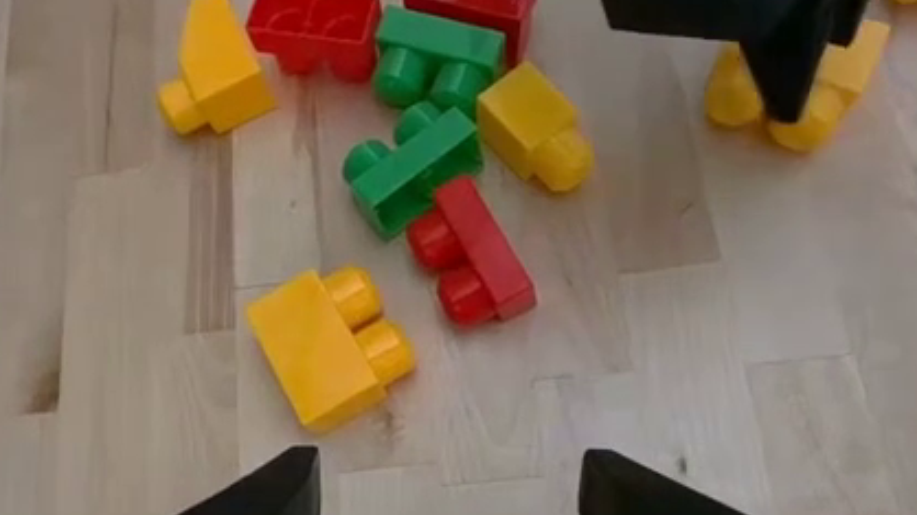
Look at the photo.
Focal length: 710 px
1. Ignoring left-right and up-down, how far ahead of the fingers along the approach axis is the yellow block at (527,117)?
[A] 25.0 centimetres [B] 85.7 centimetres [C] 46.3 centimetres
[A] 25.0 centimetres
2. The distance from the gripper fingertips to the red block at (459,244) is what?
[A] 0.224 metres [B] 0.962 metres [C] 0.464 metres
[A] 0.224 metres
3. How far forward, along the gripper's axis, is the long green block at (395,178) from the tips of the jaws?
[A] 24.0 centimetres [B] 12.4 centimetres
[A] 24.0 centimetres
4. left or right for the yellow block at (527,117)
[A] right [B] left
[A] right
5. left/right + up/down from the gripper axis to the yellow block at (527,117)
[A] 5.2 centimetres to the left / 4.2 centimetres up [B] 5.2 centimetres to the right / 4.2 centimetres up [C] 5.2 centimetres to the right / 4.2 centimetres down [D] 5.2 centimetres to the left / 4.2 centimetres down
[B] 5.2 centimetres to the right / 4.2 centimetres up
